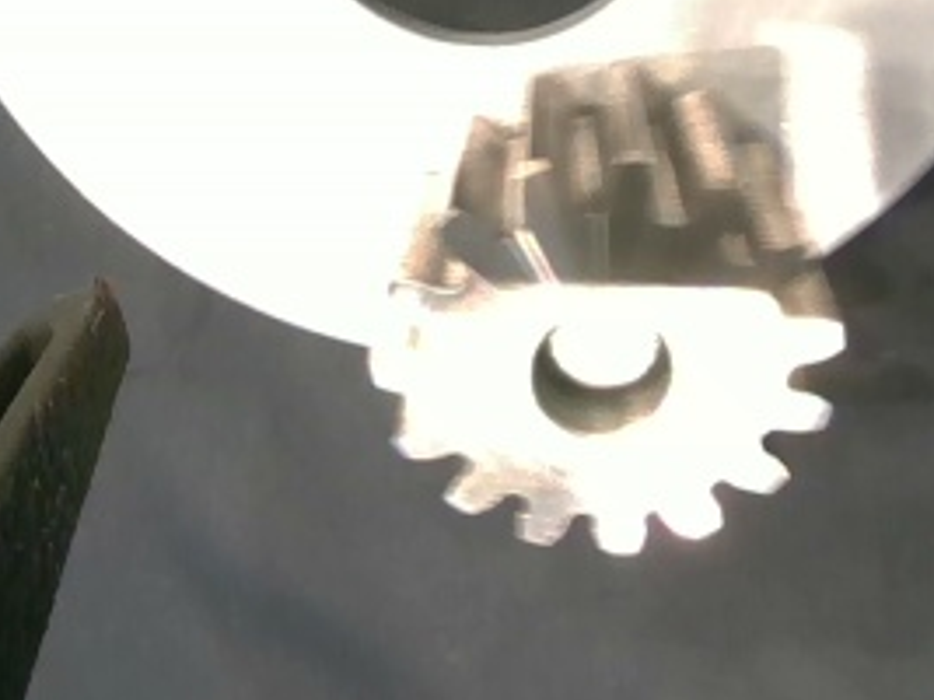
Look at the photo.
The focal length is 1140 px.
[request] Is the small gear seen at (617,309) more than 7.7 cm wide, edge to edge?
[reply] No
